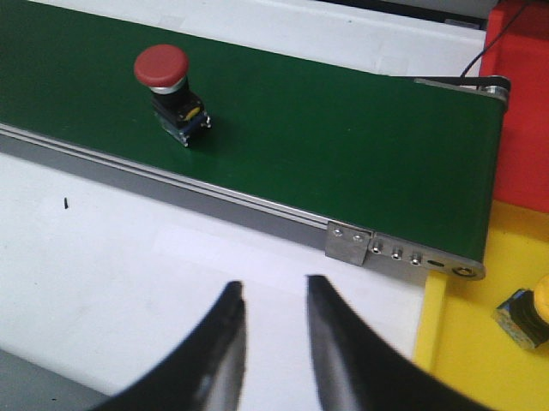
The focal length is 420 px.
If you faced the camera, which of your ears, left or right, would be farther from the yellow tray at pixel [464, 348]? right
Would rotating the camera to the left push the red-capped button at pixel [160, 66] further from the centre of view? no
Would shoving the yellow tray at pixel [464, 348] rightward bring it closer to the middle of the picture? no
